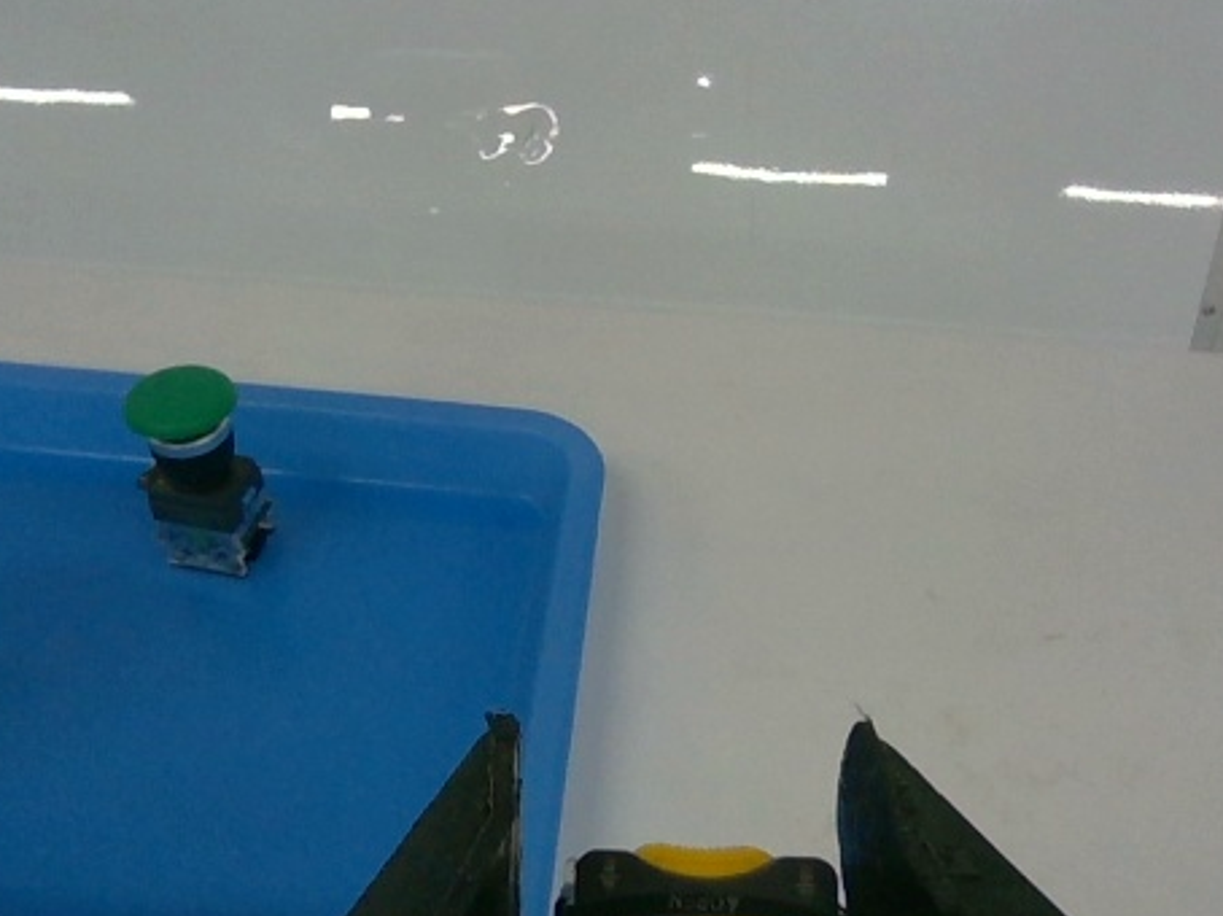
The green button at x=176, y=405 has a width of 4 cm.
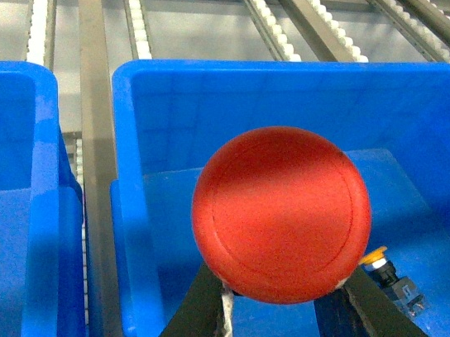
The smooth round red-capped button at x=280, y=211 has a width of 4 cm.
